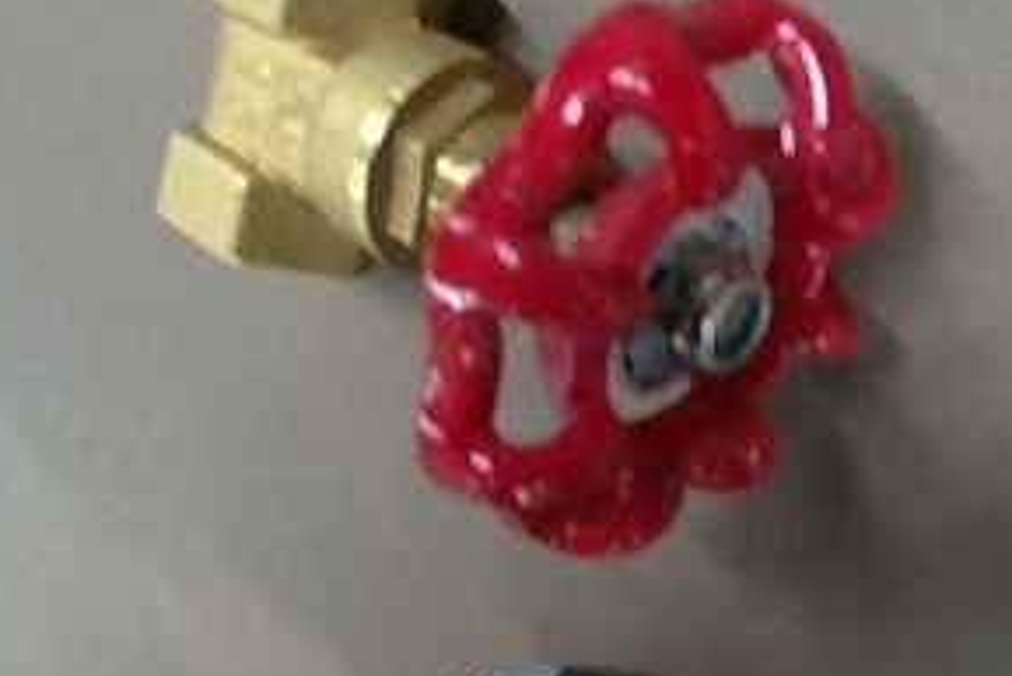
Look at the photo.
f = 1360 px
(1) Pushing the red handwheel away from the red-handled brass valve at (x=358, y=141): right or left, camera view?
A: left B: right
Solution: B
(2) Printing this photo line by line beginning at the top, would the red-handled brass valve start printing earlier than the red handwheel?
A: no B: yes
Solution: B
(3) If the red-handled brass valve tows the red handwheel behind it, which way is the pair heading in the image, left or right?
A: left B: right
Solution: A
